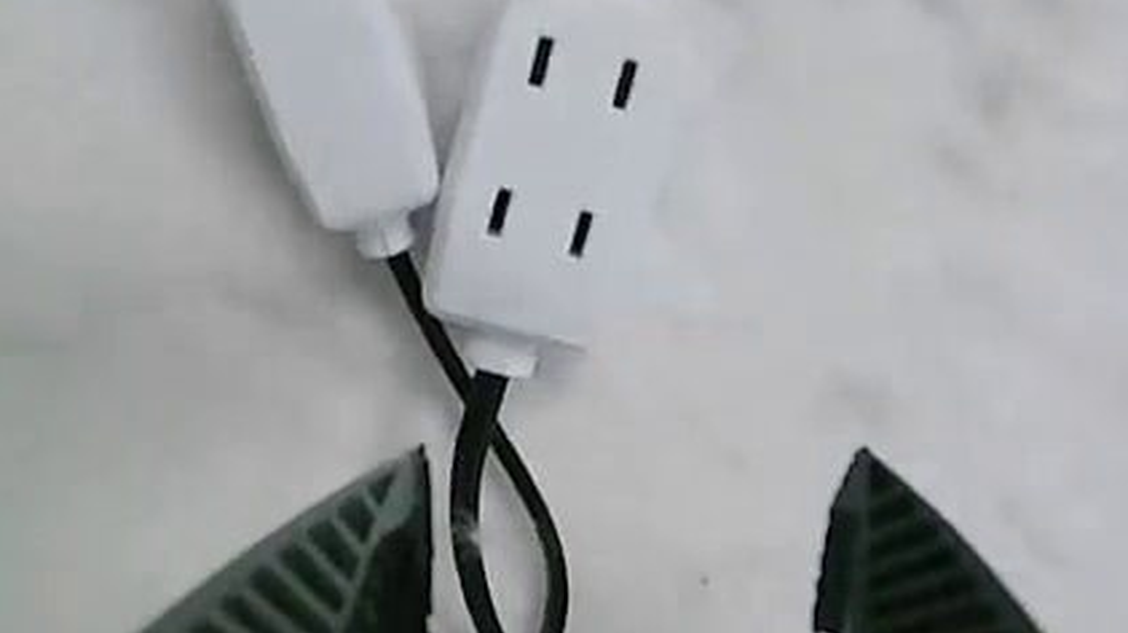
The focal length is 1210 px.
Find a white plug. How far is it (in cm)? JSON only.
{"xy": [545, 245], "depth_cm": 18.4}
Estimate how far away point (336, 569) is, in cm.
10.8
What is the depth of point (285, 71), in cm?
16.4
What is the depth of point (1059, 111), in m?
0.188
